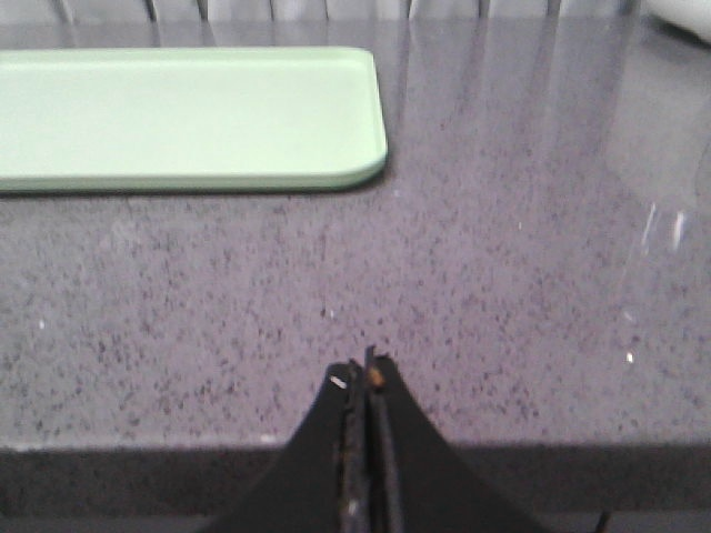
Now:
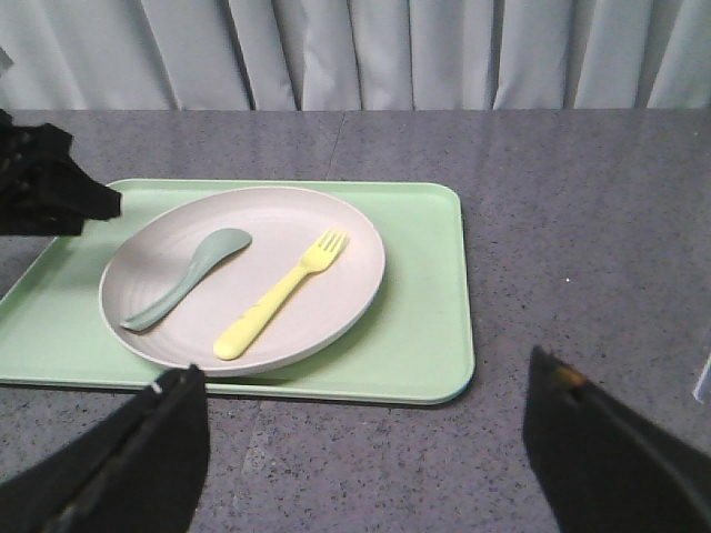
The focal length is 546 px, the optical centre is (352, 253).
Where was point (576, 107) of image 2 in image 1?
[490, 16]
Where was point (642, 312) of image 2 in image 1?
[567, 125]
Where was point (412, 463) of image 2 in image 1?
[316, 234]
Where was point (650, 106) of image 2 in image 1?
[562, 13]
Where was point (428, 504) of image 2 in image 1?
[332, 261]
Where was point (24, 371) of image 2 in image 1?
out of view
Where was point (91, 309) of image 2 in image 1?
out of view
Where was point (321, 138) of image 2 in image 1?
[227, 36]
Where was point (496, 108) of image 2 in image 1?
[411, 16]
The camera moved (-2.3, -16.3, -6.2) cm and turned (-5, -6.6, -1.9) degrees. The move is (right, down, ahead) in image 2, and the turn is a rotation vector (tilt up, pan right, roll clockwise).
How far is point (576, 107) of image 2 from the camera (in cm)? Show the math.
Match in image 1: (490, 16)
Lens distortion: small
With the camera's turn undone = (490, 16) rotated by (5, 6.6, 1.9) degrees = (577, -47)
Disparity in y = -47 - 107 = -154 px
Pixels from centre = -47 - 253 = -300 px
Depth = (focal length · move down - pixels from centre · move ahead) / disparity = (546 · (-16.3) - (-300) · (-6.2)) / (-154) = (-8899.8 - 1860) / (-154) = -10759.8 / (-154) = 69.9 cm
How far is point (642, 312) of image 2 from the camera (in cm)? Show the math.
Match in image 1: (567, 125)
Lens distortion: small
With the camera's turn undone = (567, 125) rotated by (5, 6.6, 1.9) degrees = (656, 74)
Disparity in y = 74 - 312 = -238 px
Pixels from centre = 74 - 253 = -179 px
Depth = (focal length · move down - pixels from centre · move ahead) / disparity = (546 · (-16.3) - (-179) · (-6.2)) / (-238) = (-8899.8 - 1109.8) / (-238) = -10009.6 / (-238) = 42.1 cm
